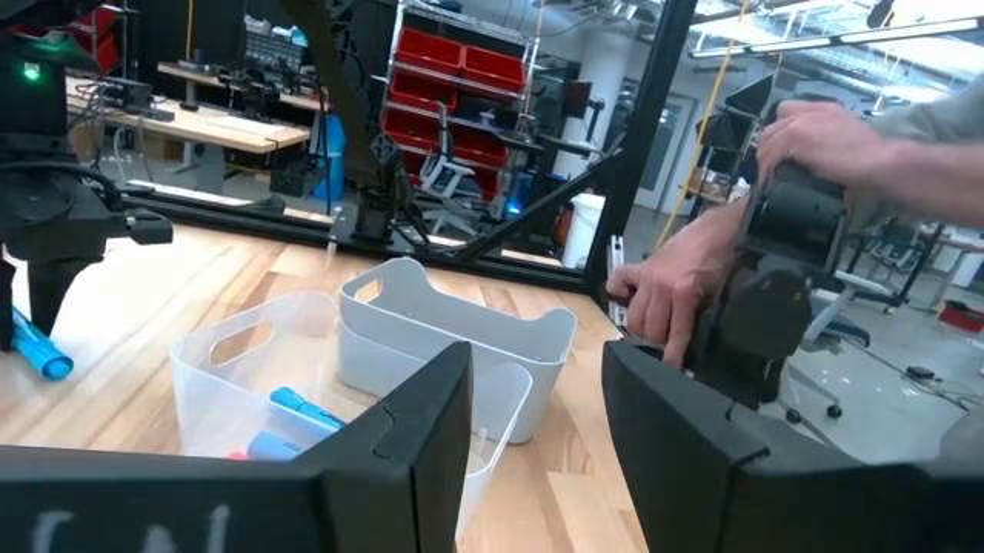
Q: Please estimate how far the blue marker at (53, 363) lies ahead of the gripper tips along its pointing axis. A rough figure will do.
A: About 0.21 m
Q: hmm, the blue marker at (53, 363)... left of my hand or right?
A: Left
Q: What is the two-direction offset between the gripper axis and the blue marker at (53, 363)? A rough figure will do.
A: Left 0.33 m, down 0.12 m
